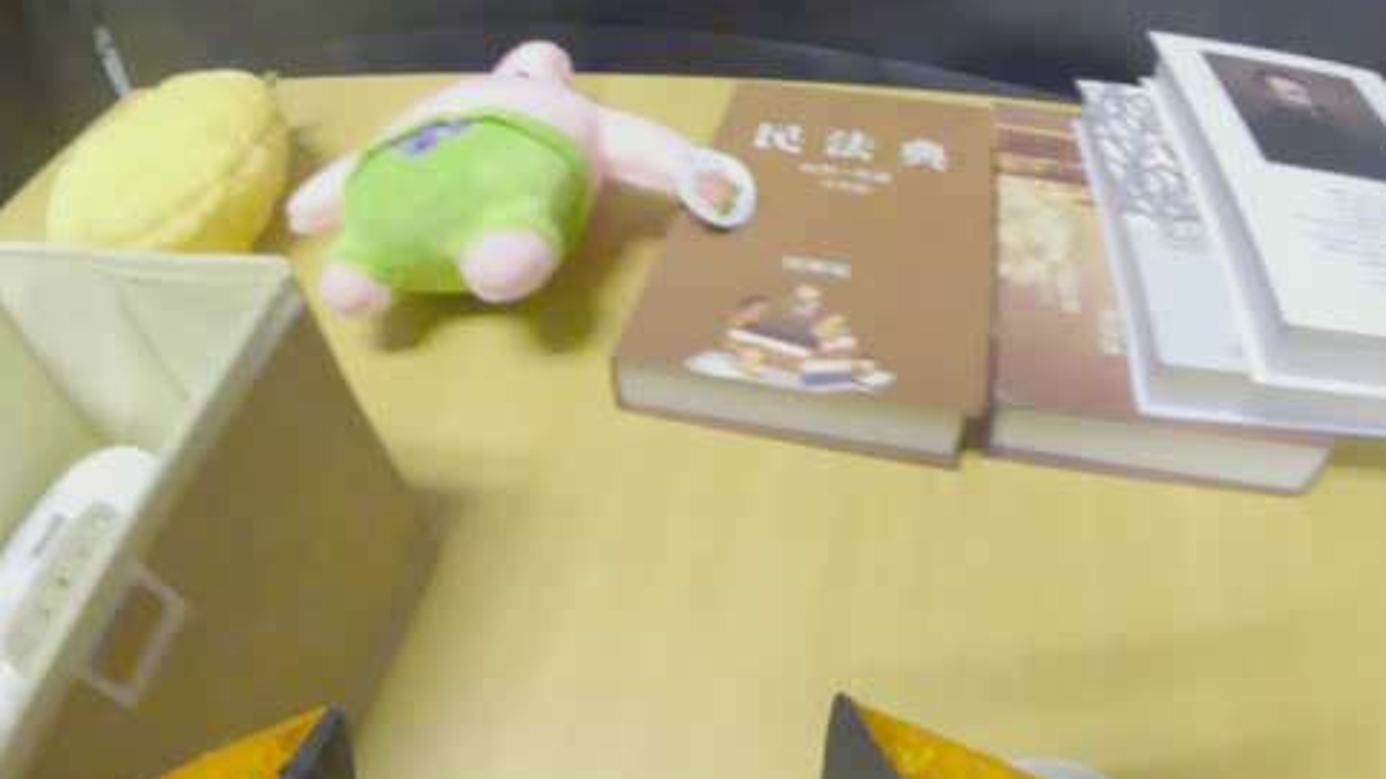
Does the right half of the photo contain more or less of the yellow round plush than the left half?

less

To slide the yellow round plush toward the brown book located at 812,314, which way should I push it, right or left, from the camera's view?

right

The box located at 58,352 would fall on which page of a book spread, left or right, if the image is printed mirrored?

right

If a scanner read this picture from top to bottom, which of the yellow round plush or the brown book would get scanned last?

the brown book

Suppose a haze effect is added that grows stronger toward the top of the picture; which of the brown book or the yellow round plush looks hazier?

the yellow round plush

